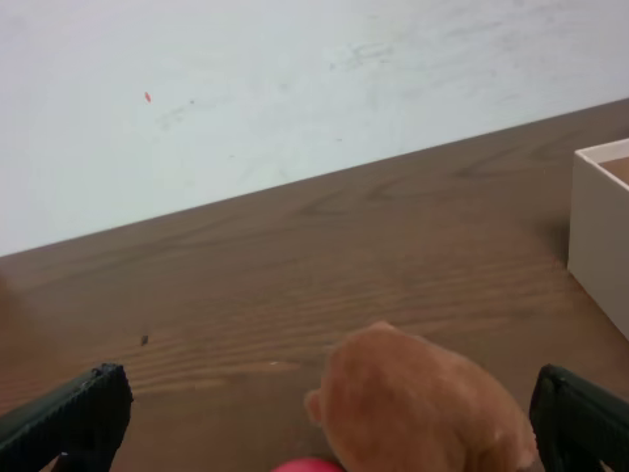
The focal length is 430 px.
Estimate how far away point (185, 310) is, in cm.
42.1
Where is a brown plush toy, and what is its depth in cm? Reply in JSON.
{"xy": [416, 413], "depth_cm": 18.0}
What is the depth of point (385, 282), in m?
0.382
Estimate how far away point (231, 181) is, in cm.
61.1
